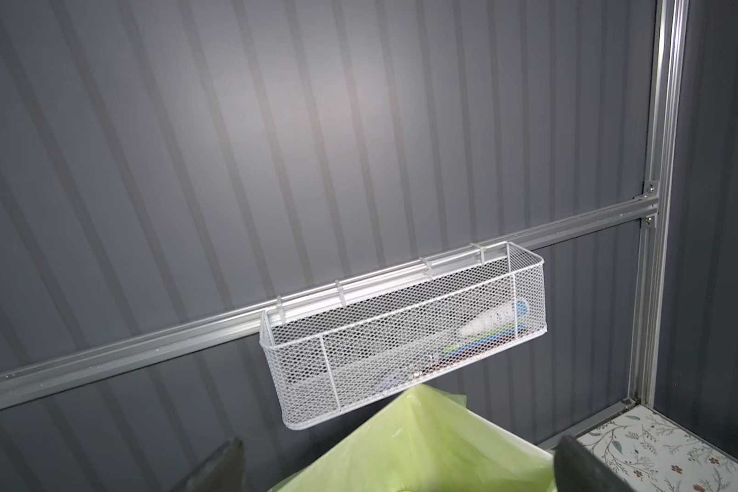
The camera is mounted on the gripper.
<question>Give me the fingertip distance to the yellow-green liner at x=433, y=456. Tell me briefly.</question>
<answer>roughly 422 millimetres</answer>
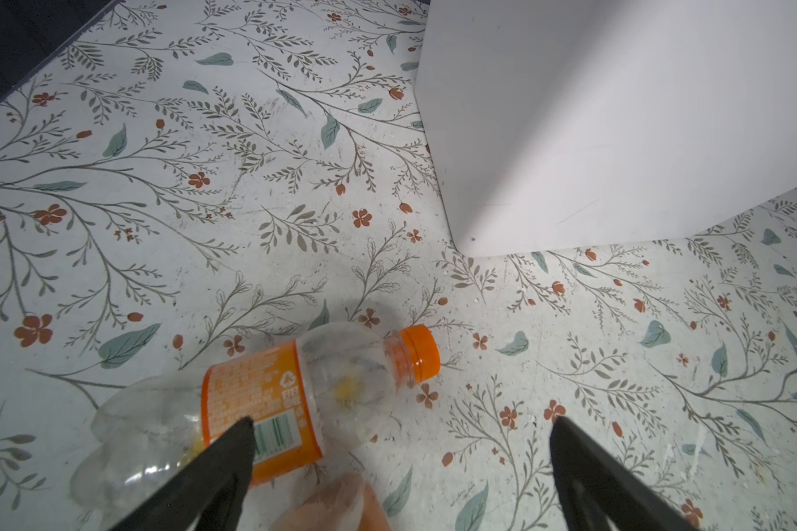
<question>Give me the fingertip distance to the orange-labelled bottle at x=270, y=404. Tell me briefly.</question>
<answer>roughly 66 millimetres</answer>
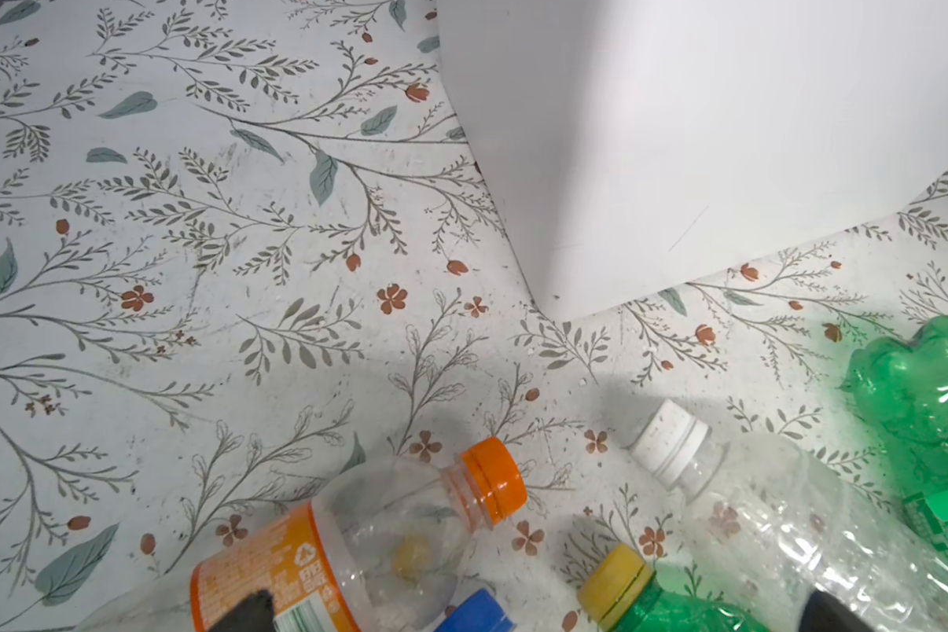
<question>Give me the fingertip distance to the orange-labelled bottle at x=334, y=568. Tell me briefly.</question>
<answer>roughly 106 millimetres</answer>
